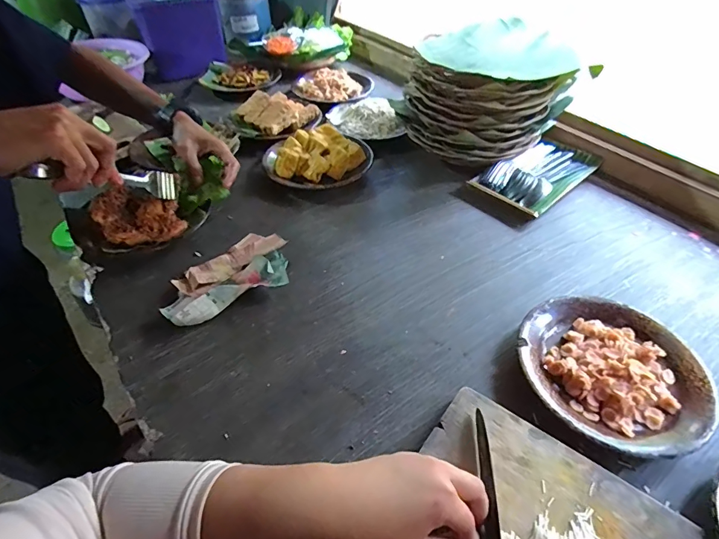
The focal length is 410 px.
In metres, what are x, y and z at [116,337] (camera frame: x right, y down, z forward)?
(-0.280, 0.079, 0.472)

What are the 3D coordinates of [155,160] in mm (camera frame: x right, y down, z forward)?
(-362, -194, 728)

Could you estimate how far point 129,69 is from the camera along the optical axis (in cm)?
92.4

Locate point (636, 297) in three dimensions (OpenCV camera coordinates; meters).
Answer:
(0.359, 0.036, 0.530)

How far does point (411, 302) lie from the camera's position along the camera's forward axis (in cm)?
52.2

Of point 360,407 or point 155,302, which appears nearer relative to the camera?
point 360,407

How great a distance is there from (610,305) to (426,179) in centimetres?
34.2

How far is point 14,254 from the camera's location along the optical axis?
2.128 feet

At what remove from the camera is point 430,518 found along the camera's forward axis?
273 millimetres

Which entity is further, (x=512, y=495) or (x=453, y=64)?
(x=453, y=64)

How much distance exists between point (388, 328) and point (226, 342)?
0.190 meters

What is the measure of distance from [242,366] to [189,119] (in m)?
0.404

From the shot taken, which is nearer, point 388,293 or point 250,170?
point 388,293

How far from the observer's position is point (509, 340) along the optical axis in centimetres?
47.4

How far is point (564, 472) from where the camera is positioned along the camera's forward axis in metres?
0.362

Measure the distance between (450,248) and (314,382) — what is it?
28.4 cm

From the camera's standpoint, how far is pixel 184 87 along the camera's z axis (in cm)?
102.1

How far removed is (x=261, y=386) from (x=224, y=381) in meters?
0.041

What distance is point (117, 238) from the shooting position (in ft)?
1.819

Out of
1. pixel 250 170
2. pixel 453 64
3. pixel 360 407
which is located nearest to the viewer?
pixel 360 407

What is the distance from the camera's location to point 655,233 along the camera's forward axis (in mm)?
620

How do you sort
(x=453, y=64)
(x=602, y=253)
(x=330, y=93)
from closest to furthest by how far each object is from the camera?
(x=602, y=253) < (x=453, y=64) < (x=330, y=93)

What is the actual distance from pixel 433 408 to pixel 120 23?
4.439ft
